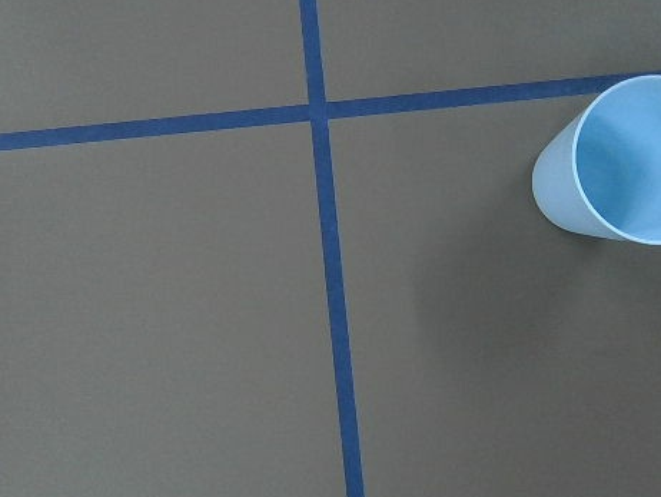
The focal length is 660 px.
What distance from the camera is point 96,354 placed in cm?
37.8

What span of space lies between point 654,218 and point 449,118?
12.0 centimetres

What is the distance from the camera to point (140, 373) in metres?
0.379

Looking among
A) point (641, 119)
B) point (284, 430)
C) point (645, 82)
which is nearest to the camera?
point (645, 82)

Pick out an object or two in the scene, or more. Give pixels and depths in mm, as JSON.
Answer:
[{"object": "cup", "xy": [640, 162], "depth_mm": 373}]

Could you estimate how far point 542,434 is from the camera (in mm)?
389

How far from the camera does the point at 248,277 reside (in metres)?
0.382

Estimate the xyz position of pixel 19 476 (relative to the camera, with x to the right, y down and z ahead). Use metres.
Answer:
(-0.180, 0.132, 0.375)

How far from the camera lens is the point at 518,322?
1.279 feet

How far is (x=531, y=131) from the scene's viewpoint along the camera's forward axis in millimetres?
393

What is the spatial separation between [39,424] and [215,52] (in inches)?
9.43

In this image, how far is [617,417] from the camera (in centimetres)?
39.2

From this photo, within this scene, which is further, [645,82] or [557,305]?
[557,305]

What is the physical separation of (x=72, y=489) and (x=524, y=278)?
287 millimetres

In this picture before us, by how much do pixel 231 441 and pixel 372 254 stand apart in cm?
13.5

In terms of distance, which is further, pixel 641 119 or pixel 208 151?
pixel 208 151

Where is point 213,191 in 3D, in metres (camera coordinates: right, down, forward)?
(-0.068, -0.033, 0.382)

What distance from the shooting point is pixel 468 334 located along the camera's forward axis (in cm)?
38.8
